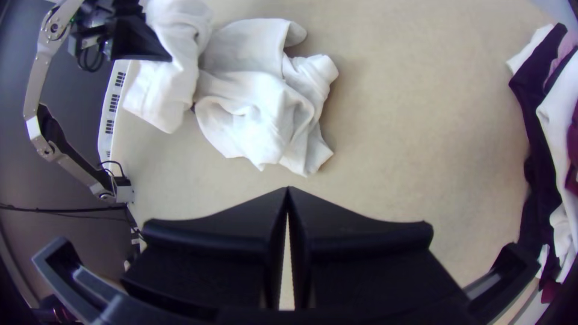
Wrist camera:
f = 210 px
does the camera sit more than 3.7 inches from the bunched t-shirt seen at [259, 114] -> Yes
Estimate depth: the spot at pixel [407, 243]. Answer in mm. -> 39 millimetres
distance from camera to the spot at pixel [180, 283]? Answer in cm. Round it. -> 3 centimetres
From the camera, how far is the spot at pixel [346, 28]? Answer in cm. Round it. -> 23 centimetres
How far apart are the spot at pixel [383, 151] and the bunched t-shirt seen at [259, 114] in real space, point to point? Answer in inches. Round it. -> 5 inches
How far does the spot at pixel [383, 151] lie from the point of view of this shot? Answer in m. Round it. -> 0.20 metres
